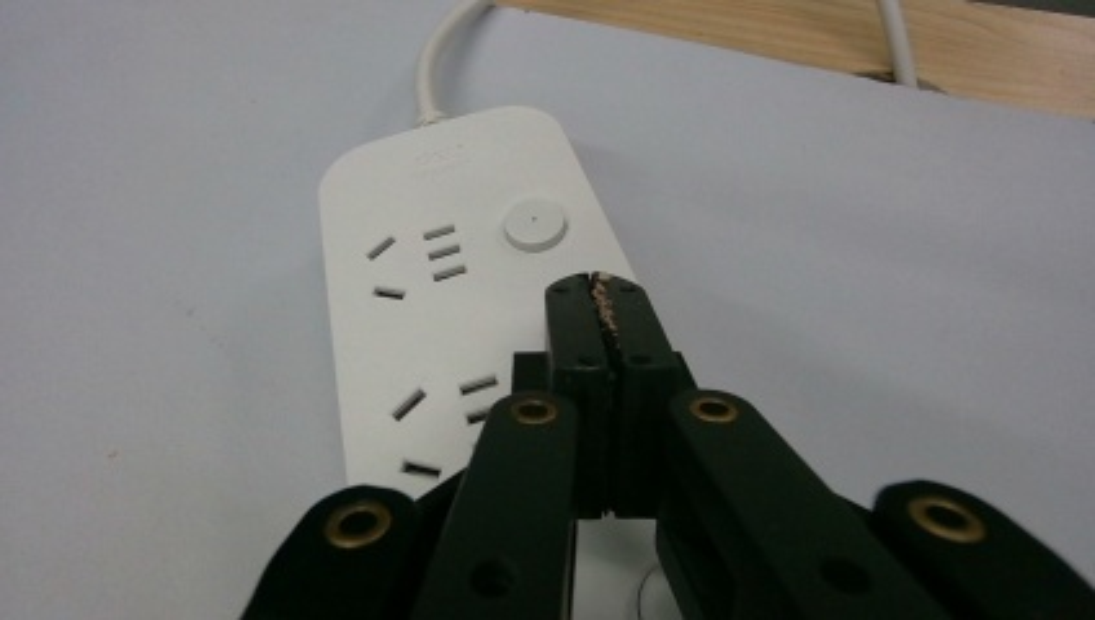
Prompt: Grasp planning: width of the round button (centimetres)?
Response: I'd say 1.4 centimetres.

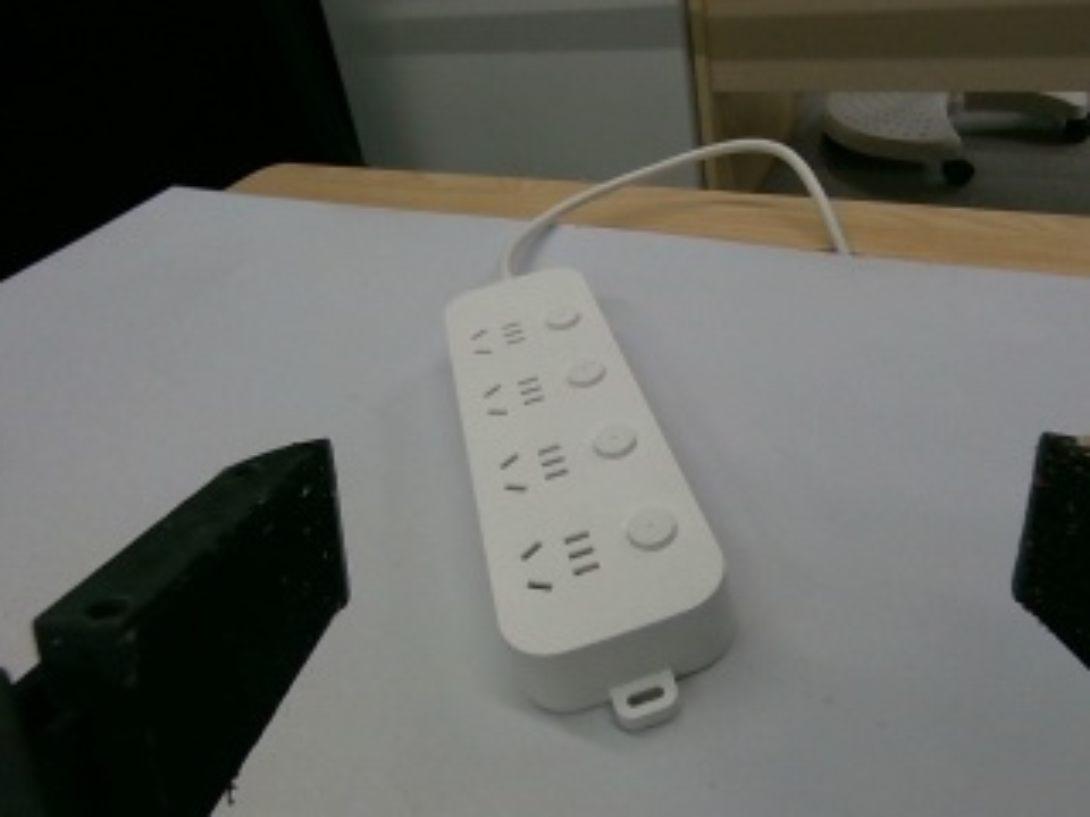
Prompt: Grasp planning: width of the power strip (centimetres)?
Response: I'd say 6.7 centimetres.

